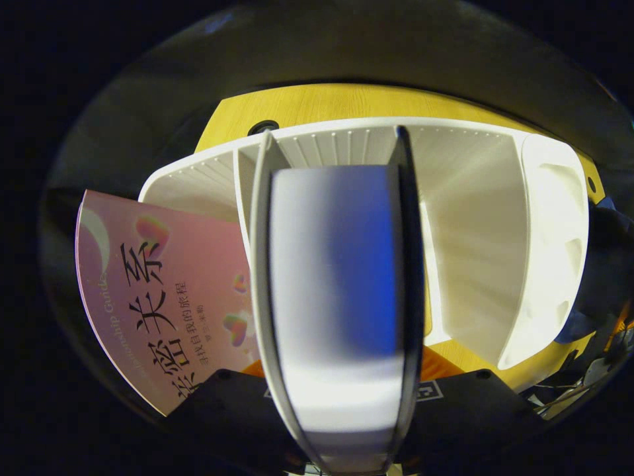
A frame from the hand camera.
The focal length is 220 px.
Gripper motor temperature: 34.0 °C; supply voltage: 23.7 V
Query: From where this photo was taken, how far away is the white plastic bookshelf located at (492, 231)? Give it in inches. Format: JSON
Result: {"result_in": 4.8}
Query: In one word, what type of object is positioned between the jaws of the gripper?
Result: Book
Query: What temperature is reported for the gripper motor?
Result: 34.0 °C
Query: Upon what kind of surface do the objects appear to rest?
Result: A light wood-coloured tabletop
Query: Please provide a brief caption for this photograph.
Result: Wrist-camera view of a desktop book rack
